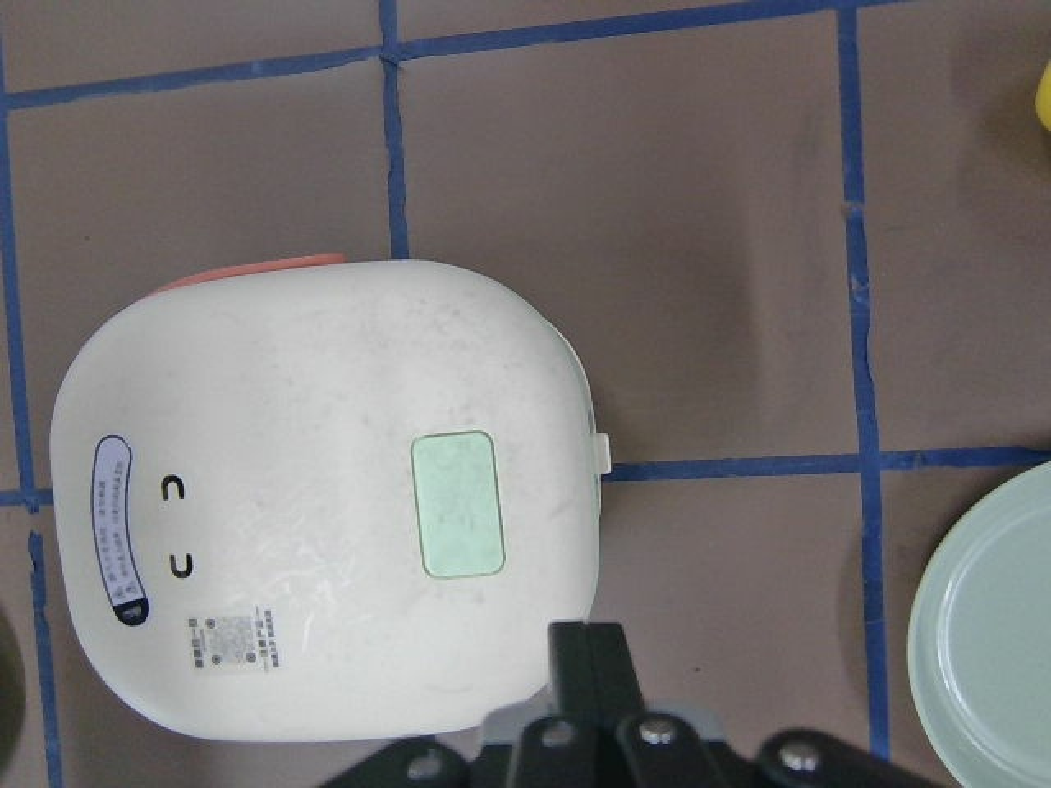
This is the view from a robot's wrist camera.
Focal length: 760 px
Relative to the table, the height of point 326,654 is 19.0cm.
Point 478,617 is 18.8cm above the table.
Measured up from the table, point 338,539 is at 19.1cm.
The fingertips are 26.3cm off the table.
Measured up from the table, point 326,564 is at 19.1cm.
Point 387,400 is 19.0cm above the table.
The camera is 42.1cm above the table.
